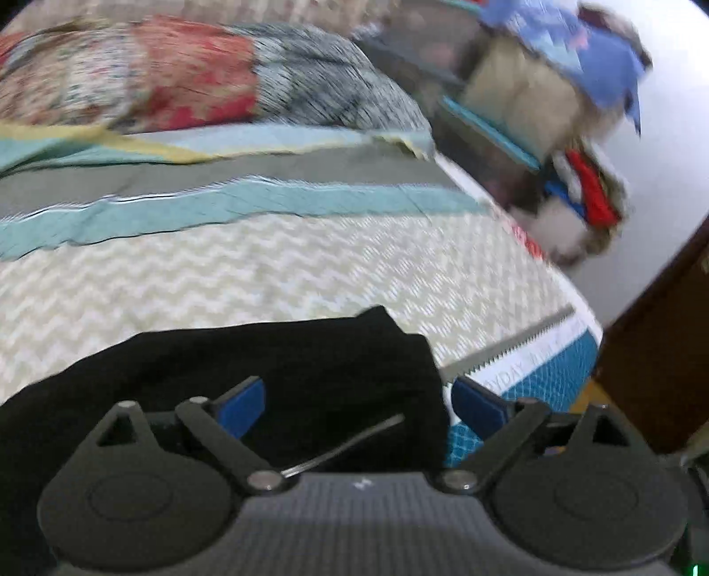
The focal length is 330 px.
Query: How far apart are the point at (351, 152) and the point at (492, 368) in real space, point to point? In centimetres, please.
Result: 50.0 centimeters.
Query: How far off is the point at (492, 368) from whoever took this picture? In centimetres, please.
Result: 37.2 centimeters.
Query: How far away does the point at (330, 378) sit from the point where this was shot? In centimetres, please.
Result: 29.7 centimeters.
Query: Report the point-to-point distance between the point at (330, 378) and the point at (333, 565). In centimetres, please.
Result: 26.1 centimeters.
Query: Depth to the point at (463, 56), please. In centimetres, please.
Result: 78.0 centimeters.
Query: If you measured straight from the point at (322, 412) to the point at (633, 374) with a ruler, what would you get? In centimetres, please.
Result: 171.7 centimeters.
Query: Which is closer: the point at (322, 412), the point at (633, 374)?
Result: The point at (322, 412).
